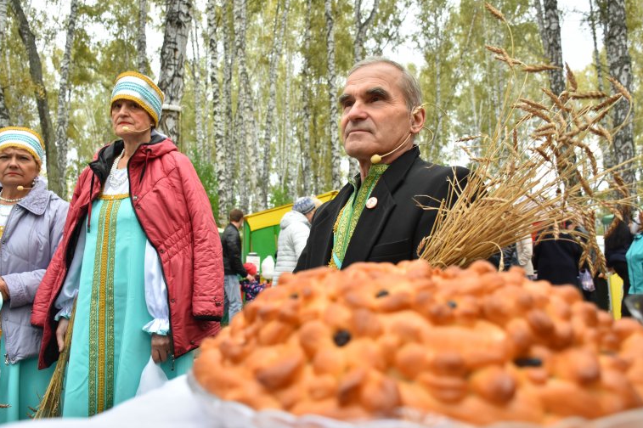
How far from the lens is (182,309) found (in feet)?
7.99

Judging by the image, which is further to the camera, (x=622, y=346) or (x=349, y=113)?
(x=349, y=113)

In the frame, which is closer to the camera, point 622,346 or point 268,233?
point 622,346

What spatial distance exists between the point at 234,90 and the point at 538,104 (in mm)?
30824

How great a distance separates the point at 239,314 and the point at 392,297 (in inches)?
10.6

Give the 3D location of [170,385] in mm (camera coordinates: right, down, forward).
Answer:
(-244, 277, 751)

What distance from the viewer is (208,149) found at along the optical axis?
90.1 ft

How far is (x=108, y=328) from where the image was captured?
2513 millimetres

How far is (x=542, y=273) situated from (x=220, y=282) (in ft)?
15.1

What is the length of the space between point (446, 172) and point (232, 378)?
127cm

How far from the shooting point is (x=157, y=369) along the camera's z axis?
2.44 metres

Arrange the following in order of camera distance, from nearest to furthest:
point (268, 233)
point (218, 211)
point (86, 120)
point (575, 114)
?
point (575, 114) < point (268, 233) < point (218, 211) < point (86, 120)

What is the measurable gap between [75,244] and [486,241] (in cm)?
237

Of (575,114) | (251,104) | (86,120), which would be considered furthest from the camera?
(86,120)

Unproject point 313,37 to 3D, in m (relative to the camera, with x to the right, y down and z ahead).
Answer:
(-0.34, -7.80, 20.47)

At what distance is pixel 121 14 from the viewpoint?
63.4 ft

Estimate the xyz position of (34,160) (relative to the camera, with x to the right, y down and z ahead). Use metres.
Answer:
(-1.98, -0.37, 3.20)

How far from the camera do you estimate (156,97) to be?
285cm

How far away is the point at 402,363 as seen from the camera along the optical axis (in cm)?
54

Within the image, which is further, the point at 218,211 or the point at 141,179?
the point at 218,211

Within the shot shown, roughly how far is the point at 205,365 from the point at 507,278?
0.45 metres

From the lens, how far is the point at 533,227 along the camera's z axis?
1.25m

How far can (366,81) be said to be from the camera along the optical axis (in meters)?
1.81
